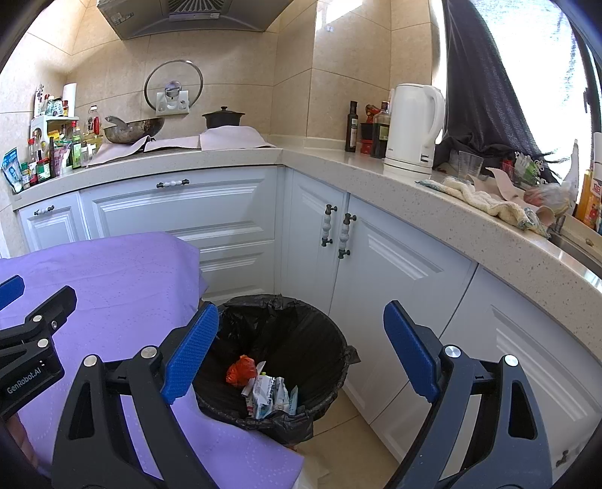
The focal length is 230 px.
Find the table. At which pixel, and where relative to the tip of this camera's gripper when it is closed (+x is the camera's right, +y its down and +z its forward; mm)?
(113, 271), offset (-372, 19, 215)

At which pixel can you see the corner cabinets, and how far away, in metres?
[395, 271], 0.438 metres

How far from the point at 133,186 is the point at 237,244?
18.76 inches

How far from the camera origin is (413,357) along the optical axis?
0.081 metres

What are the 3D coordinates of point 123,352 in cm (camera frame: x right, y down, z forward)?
(-22.6, 13.8, 20.4)

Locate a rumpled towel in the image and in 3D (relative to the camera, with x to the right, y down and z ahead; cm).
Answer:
[485,203], at (26.1, -5.6, 24.9)

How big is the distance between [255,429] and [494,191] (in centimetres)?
71.7

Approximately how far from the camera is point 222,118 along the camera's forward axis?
0.875 metres

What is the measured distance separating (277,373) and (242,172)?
26.00 inches

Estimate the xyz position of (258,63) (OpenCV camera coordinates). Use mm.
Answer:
(-251, -1050, 1036)

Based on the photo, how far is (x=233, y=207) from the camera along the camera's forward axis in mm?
840

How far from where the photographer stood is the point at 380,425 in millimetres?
513

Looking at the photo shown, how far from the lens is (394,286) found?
443 mm

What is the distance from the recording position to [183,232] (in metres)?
0.792

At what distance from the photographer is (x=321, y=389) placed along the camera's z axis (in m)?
0.329

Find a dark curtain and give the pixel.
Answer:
(485, 75)

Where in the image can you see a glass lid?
[174, 87]

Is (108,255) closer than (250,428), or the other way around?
(250,428)

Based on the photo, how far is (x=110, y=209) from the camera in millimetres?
617

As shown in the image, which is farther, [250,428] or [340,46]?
[340,46]

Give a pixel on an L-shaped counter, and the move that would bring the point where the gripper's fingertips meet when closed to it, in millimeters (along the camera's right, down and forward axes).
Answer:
[376, 181], offset (140, -153, 280)

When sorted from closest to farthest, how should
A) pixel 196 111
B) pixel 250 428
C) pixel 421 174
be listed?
1. pixel 250 428
2. pixel 421 174
3. pixel 196 111

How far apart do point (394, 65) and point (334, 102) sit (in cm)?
44.1
